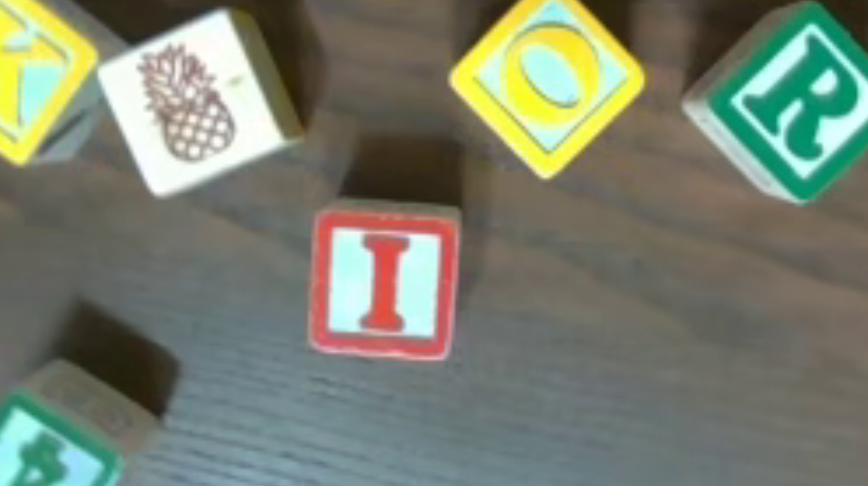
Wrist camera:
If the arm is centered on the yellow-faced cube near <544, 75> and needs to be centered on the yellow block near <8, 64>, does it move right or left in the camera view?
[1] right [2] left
2
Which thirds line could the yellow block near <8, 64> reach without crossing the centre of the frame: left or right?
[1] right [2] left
2
